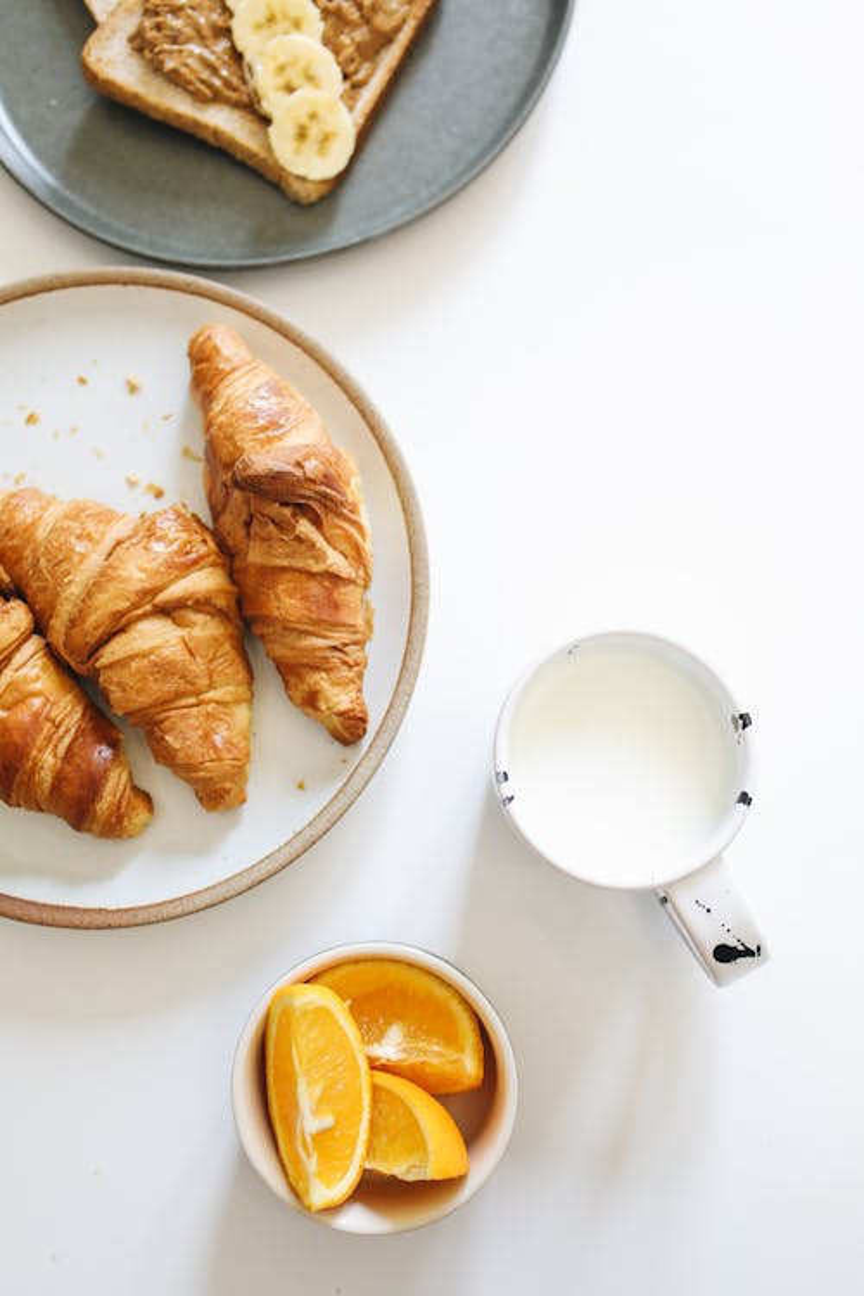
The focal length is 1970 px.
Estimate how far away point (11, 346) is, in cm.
67.6
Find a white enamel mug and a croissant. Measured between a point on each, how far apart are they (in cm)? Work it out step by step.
White enamel mug: at (636, 783), depth ≈ 65.8 cm
Croissant: at (289, 529), depth ≈ 64.0 cm
Difference in the image plane ≈ 14.2 cm
Depth difference = 65.8 − 64.0 = 1.8 cm
Straight-line distance = √(difference in the image plane² + depth difference²) = √(14.2² + 1.8²) = 14.3 cm
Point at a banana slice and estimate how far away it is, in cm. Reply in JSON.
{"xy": [313, 133], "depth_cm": 68.6}
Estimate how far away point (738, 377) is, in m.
0.72
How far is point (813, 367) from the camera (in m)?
0.72
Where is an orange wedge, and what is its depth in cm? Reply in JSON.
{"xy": [317, 1092], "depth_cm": 62.4}
